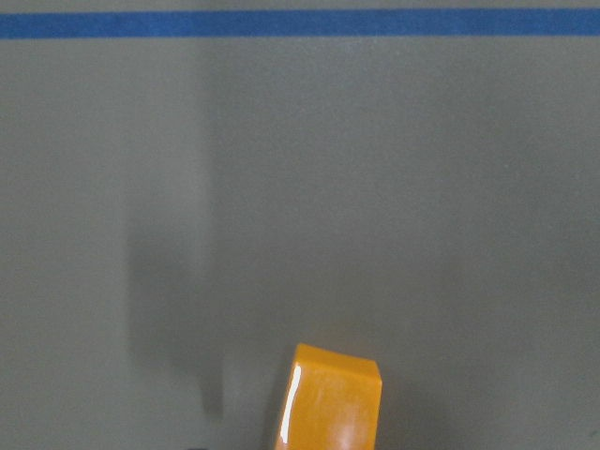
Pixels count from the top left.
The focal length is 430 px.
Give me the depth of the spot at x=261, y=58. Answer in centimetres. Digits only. 16.4
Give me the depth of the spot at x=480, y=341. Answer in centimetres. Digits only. 16.4
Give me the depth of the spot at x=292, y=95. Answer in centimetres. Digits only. 16.4
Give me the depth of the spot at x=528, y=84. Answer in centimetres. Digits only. 15.9
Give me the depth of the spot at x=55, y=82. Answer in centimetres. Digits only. 16.9
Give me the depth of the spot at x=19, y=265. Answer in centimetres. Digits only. 17.3
